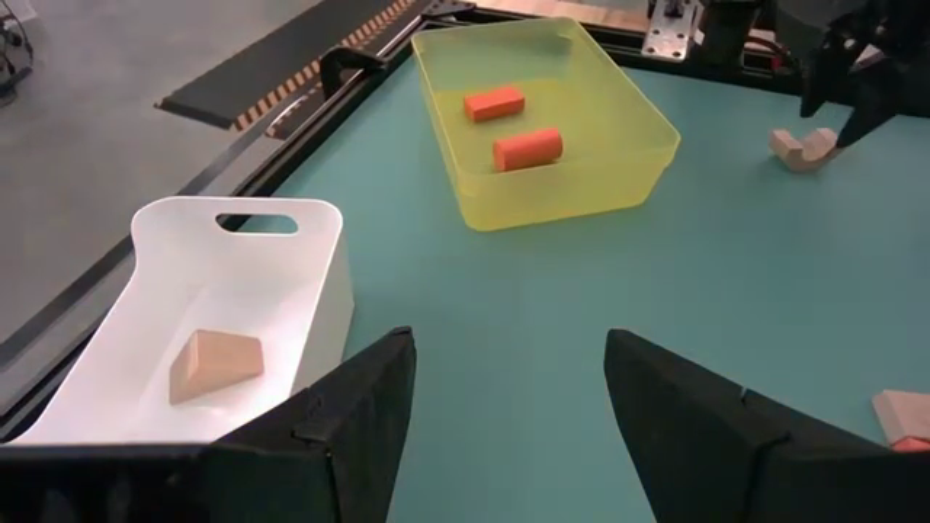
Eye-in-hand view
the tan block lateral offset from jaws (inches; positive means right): -7
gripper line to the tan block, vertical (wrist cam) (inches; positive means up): -4
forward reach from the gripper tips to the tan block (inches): 7
